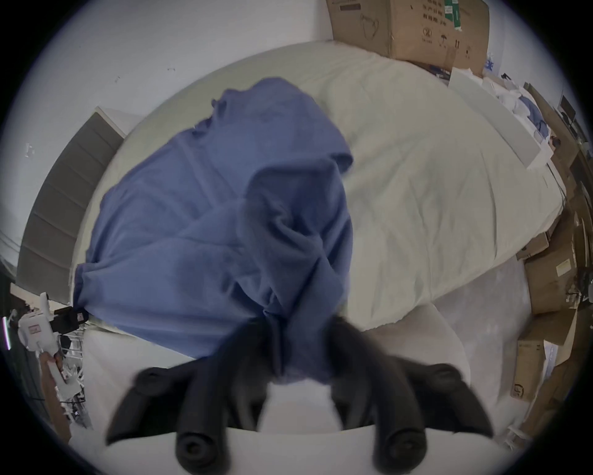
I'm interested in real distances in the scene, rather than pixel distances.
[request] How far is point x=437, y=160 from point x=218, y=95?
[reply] 19.6 inches
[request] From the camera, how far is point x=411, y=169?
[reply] 5.7 inches
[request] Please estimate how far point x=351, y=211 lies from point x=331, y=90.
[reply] 9.5 inches
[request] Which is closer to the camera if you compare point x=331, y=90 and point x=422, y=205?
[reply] point x=422, y=205
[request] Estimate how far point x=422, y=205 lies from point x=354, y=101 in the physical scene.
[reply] 7.5 inches
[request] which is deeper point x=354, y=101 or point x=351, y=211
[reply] point x=354, y=101
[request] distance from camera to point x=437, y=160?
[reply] 5.6 inches
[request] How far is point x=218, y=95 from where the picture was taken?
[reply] 13.0 inches
